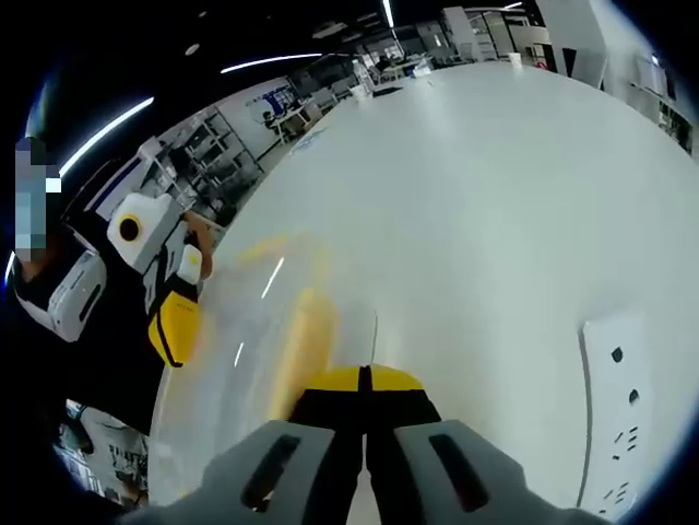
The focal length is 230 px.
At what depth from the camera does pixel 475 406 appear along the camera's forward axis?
106 mm

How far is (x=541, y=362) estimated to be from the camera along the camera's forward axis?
3.97 inches

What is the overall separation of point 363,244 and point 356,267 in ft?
0.099

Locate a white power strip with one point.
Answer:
(622,404)

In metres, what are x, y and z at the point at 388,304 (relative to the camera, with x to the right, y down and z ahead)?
(0.021, 0.030, 0.182)

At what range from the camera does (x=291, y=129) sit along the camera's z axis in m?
4.561

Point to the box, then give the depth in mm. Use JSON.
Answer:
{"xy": [263, 328], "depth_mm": 227}

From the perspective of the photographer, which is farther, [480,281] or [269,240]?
[269,240]

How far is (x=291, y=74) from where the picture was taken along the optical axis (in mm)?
4593

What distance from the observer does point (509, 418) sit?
0.091 m

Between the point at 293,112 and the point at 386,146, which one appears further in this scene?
the point at 293,112

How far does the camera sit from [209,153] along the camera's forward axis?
3293mm

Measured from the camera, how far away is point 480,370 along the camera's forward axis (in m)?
0.119

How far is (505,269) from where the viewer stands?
152 millimetres

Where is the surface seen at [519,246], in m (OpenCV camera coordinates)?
(0.128, -0.017, 0.156)

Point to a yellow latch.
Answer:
[307, 341]

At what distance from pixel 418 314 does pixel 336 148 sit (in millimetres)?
485

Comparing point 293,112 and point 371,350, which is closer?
point 371,350

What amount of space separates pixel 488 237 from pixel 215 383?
326 mm

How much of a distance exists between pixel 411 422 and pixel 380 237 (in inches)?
7.55
